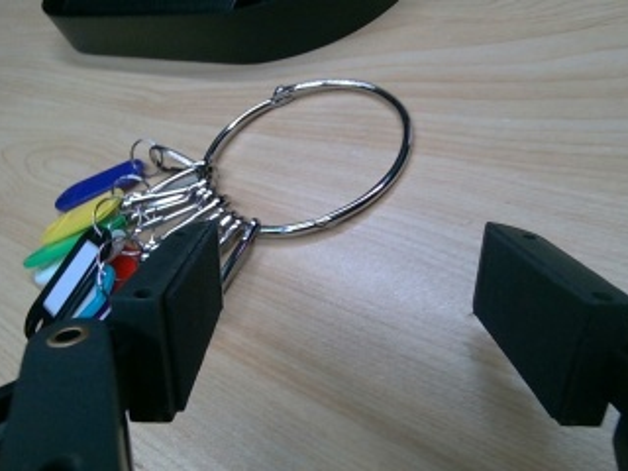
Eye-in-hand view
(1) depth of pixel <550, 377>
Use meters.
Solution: approximately 0.073 m
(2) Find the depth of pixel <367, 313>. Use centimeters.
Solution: approximately 12.8 cm
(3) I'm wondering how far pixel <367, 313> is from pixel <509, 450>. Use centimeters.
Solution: approximately 4.9 cm
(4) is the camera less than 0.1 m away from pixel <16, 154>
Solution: no
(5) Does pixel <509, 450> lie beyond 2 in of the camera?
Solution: yes
